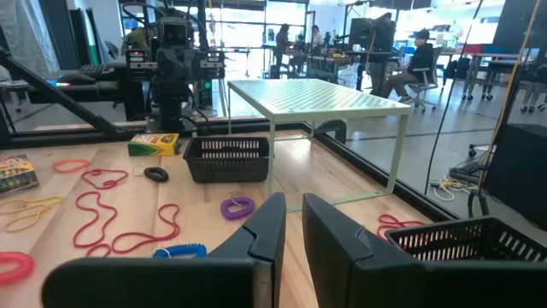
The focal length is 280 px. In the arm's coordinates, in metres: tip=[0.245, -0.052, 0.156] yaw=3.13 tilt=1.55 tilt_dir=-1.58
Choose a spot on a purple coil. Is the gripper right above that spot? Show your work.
Purple coil: at (244, 201)
Going straight down, the gripper lands: below the picture
Offset right in the picture ≈ -0.048 m
Offset up in the picture ≈ 0.282 m
Picture right, in the arm's axes = (cos(yaw), sin(yaw)) = (cos(3.13), sin(3.13)) = (-1.000, 0.012)
Picture up, in the arm's axes = (-sin(yaw), cos(yaw)) = (-0.012, -1.000)
Move = offset right × picture right + offset up × picture up = -0.048 × (-1.000, 0.012) + 0.282 × (-0.012, -1.000) = (0.045, -0.283) m
New position = tip + move = (0.245, -0.052) + (0.045, -0.283) = (0.290, -0.335) m
Length of the move = √(0.045² + (-0.283)²) = 0.287 m
Lined up (within 0.02 m)? 0.287 ≥ 0.02, so no
